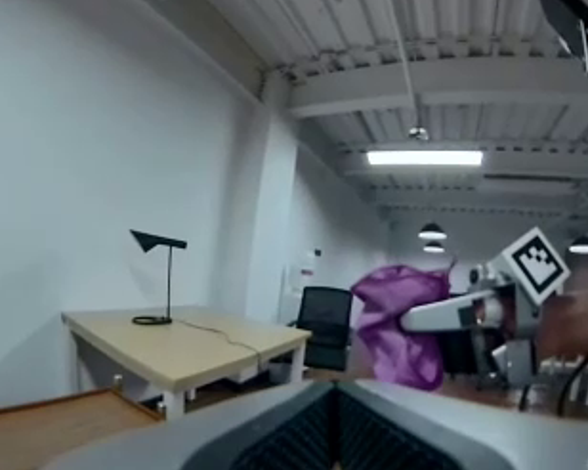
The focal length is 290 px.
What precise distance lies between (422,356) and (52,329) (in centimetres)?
169.3

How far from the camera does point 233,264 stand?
2341 mm

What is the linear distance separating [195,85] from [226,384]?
7.719ft

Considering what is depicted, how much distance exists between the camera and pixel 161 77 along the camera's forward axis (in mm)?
1680

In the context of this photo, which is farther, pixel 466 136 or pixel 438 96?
pixel 466 136

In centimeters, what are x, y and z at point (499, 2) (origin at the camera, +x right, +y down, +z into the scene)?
(131.5, -153.2, 131.2)

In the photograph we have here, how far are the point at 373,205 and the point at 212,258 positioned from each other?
3997mm

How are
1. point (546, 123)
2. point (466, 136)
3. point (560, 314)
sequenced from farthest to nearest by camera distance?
1. point (466, 136)
2. point (546, 123)
3. point (560, 314)

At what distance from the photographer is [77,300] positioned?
52.00 inches

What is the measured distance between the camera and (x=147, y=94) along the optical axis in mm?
1617

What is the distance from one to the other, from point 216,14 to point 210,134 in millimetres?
932

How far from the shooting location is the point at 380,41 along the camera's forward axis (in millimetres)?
1985

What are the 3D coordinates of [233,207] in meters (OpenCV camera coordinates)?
(-0.512, -0.237, 2.417)

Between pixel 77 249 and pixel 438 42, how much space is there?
109.16 inches

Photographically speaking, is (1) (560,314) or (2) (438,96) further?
(2) (438,96)

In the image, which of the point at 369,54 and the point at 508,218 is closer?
the point at 369,54

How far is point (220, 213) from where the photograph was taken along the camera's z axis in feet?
7.52

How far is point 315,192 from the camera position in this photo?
3.88m

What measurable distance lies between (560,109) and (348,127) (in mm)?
2471

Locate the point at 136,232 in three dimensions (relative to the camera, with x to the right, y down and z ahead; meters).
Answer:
(-0.781, -0.016, 1.336)

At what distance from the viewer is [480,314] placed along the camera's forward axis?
237 mm

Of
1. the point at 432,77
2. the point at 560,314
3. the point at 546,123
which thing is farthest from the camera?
the point at 546,123

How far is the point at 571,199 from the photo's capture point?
152.74 inches
